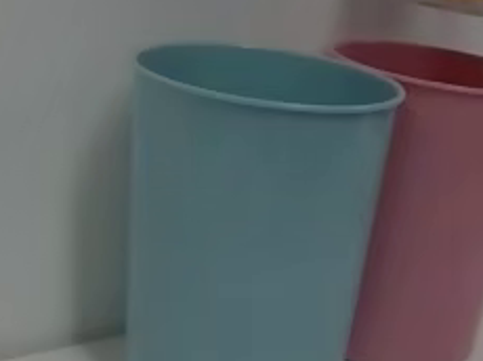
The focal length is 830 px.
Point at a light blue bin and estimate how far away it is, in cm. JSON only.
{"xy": [253, 210], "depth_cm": 42.6}
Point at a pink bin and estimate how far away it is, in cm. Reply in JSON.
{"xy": [458, 150], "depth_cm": 51.6}
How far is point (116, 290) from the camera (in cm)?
59.4
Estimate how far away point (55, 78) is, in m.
0.505
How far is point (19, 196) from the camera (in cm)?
51.9
